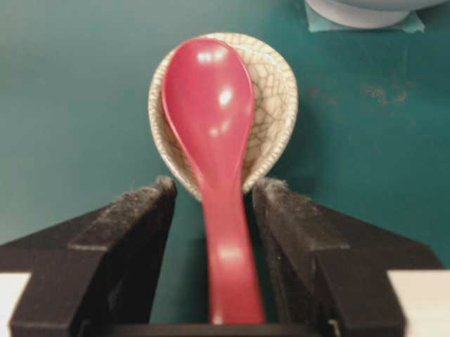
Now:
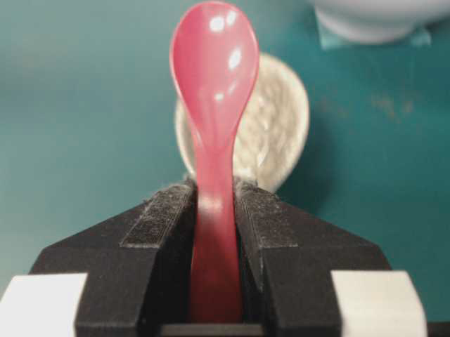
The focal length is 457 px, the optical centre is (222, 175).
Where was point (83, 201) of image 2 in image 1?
[39, 193]
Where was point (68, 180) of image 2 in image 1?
[23, 168]
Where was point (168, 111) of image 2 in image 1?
[140, 95]
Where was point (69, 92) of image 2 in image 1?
[28, 71]
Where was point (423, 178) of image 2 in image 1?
[420, 173]
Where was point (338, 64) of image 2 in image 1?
[327, 48]
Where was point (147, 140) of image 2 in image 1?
[115, 125]
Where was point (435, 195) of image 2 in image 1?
[433, 191]
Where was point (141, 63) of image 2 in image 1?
[111, 41]
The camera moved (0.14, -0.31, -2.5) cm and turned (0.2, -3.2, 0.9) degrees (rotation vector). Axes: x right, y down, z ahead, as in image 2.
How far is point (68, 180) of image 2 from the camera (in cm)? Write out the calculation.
Match in image 1: (23, 168)
Lens distortion: small
With the camera's turn undone = (23, 168) rotated by (-0.2, 3.2, -0.9) degrees = (53, 173)
Parallax in x = 53 - 68 = -15 px
Pixels from centre = 53 - 222 = -169 px
Depth = (focal length × move right - pixels from centre × move ahead) / parallax = (457 × 0.14 - (-169) × (-2.5)) / (-15) = (63.98 - 422.5) / (-15) = -358.52 / (-15) = 23.9 cm
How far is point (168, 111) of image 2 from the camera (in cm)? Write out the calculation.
Match in image 1: (140, 95)
Lens distortion: small
With the camera's turn undone = (140, 95) rotated by (-0.2, 3.2, -0.9) degrees = (165, 98)
Parallax in y = 98 - 111 = -13 px
Pixels from centre = 98 - 175 = -77 px
Depth = (focal length × move down - pixels from centre × move ahead) / parallax = (457 × (-0.31) - (-77) × (-2.5)) / (-13) = (-141.67 - 192.5) / (-13) = -334.17 / (-13) = 25.7 cm
